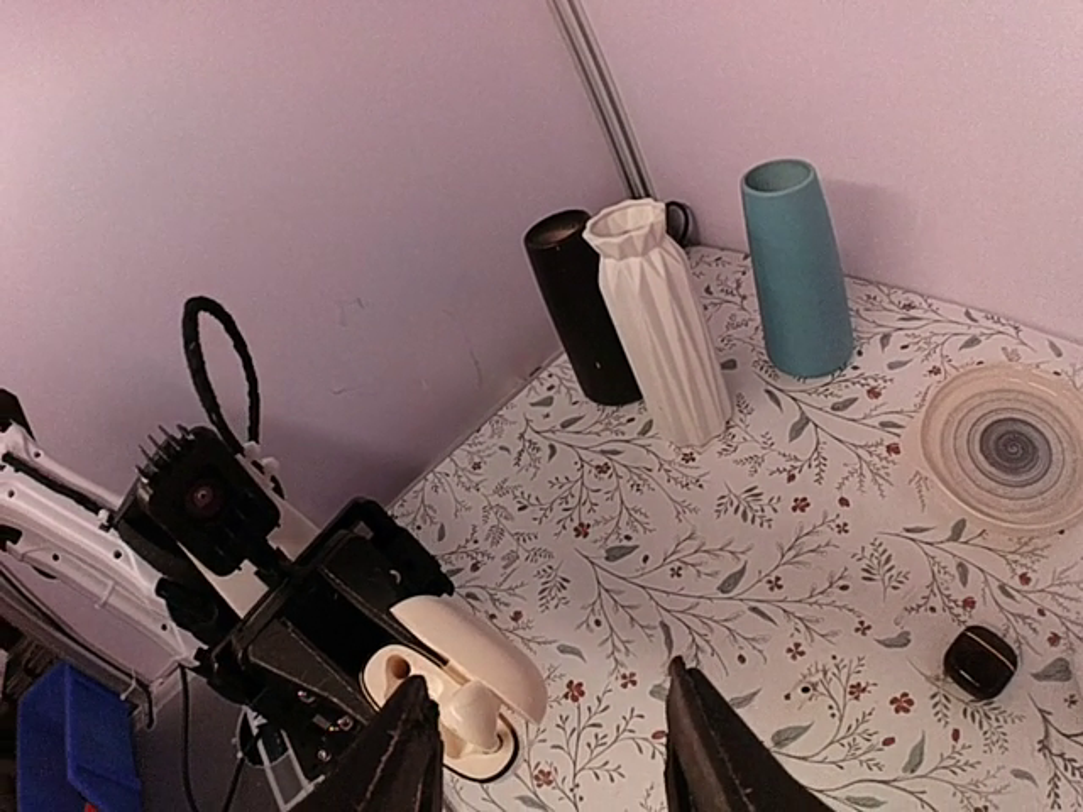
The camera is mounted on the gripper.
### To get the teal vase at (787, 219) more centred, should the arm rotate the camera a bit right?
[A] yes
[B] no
A

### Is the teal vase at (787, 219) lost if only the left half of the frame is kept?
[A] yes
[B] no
A

